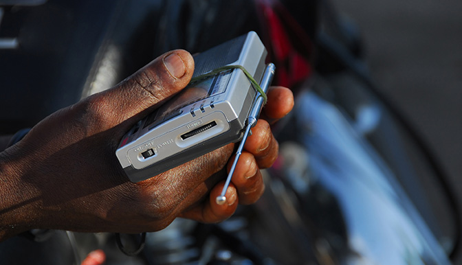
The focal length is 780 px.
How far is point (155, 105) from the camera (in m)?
0.42
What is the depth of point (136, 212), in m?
0.43
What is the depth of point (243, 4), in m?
0.59
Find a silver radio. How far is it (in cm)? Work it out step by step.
Position in the image: (199, 111)
Endpoints: (128, 176), (265, 51)
Apparent span = √((265 - 128)² + (176 - 51)²) = 185 px
Actual span ≈ 9.5 cm
Distance from the camera = focal length · actual span / apparent span = 780 · 9.5 / 185 = 40.1 cm
